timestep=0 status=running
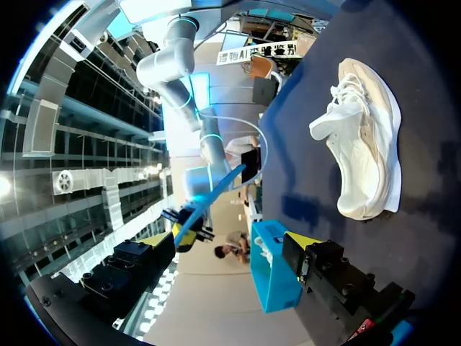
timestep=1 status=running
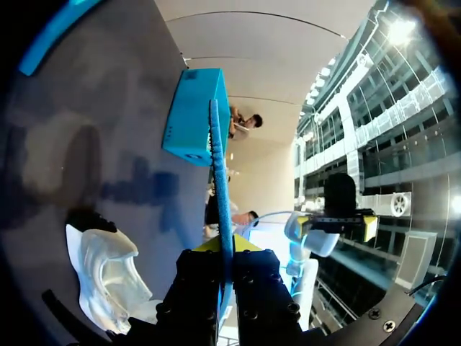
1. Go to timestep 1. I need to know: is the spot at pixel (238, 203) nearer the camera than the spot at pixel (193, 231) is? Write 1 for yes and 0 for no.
0
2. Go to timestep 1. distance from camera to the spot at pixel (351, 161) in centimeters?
Depth: 368 cm.
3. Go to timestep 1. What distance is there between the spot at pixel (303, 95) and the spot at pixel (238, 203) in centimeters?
Close to 198 cm.
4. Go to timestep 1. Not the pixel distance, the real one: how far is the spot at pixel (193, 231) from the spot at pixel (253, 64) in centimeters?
Approximately 194 cm.
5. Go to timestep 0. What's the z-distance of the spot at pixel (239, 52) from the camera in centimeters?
It's about 178 cm away.
